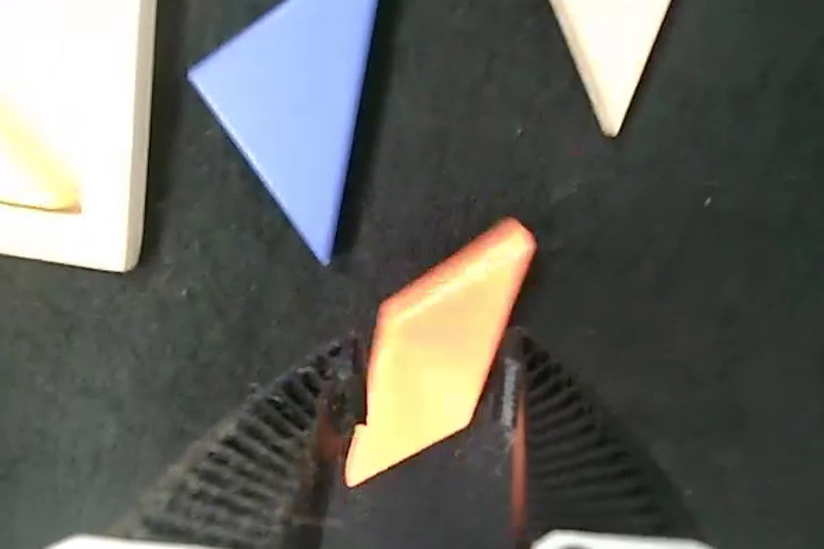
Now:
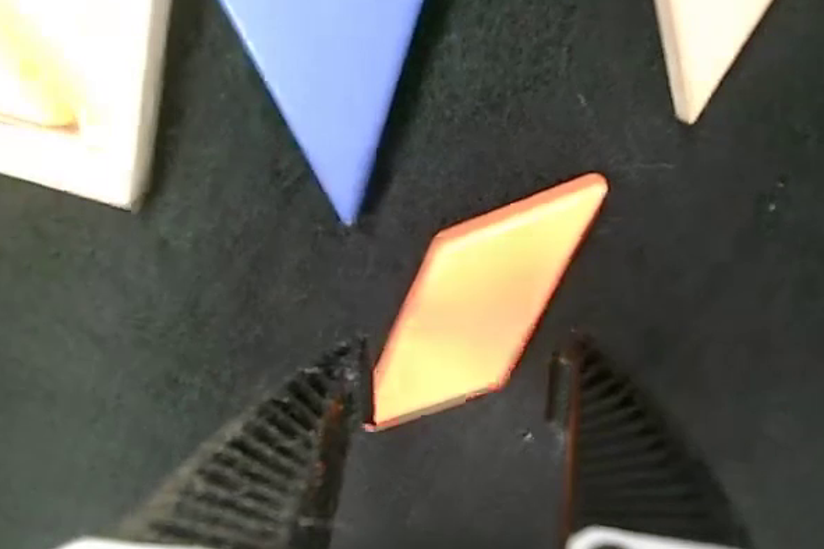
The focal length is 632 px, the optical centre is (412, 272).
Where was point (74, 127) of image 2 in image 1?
[76, 209]
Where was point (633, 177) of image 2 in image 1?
[574, 192]
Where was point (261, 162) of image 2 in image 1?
[242, 219]
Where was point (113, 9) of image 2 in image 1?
[102, 103]
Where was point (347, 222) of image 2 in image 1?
[326, 263]
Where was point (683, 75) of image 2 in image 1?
[601, 94]
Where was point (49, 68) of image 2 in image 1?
[51, 160]
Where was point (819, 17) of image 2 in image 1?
[712, 32]
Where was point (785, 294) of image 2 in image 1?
[735, 282]
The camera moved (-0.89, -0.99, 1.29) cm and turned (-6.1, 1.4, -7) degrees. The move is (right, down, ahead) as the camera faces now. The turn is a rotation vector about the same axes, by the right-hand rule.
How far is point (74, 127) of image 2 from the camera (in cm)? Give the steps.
Match in image 1: (76, 209)
Lens distortion: small
With the camera's turn undone = (76, 209) rotated by (6.1, -1.4, 7) degrees = (64, 96)
Shift in y = 96 - 127 = -31 px
Pixels from centre = 96 - 272 = -176 px
Depth = (focal length · move down - pixels from centre · move ahead) / shift = (632 · (-0.99) - (-176) · 1.29) / (-31) = (-625.68 - (-227.04)) / (-31) = -398.64 / (-31) = 12.9 cm
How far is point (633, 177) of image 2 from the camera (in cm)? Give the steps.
Match in image 1: (574, 192)
Lens distortion: small
With the camera's turn undone = (574, 192) rotated by (6.1, -1.4, 7) degrees = (573, 143)
Shift in x = 573 - 633 = -60 px
Pixels from centre = 573 - 412 = 161 px
Depth = (focal length · move right - pixels from centre · move ahead) / shift = (632 · (-0.89) - 161 · 1.29) / (-60) = (-562.48 - 207.69) / (-60) = -770.17 / (-60) = 12.8 cm
